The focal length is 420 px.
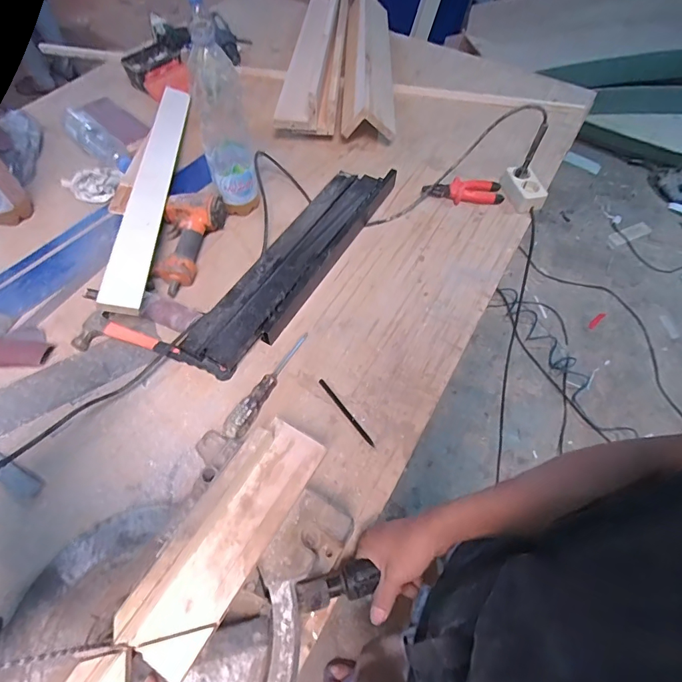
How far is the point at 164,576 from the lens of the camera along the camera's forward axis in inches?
16.96

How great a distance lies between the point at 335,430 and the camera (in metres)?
0.65

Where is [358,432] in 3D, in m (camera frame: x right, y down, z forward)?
(0.026, 0.140, 0.645)

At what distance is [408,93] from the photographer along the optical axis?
1.11 meters

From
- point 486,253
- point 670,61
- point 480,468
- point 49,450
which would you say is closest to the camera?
point 49,450

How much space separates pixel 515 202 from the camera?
903 mm

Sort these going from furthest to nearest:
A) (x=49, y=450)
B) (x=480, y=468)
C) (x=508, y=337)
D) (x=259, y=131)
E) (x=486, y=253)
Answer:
(x=508, y=337) > (x=480, y=468) > (x=259, y=131) > (x=486, y=253) > (x=49, y=450)

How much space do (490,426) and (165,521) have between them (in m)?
1.22

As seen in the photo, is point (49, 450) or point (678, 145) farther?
point (678, 145)

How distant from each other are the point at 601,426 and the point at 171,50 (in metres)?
1.78

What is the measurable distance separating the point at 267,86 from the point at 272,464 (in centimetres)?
101.0

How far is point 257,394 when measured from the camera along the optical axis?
25.33 inches

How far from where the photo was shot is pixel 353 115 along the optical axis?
949mm

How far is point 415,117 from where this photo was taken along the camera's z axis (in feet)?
3.50

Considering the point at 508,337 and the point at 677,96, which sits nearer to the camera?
the point at 508,337

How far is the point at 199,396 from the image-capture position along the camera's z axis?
669mm

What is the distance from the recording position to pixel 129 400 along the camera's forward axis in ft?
2.13

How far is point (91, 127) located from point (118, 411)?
0.67m

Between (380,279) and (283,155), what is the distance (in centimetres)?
46.3

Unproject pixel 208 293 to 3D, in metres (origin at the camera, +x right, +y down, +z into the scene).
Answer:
(-0.244, -0.087, 0.771)

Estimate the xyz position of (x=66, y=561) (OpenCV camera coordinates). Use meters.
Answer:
(-0.314, 0.252, 0.478)

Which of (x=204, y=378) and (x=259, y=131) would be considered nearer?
(x=204, y=378)

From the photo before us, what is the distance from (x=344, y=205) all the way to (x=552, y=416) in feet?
3.74
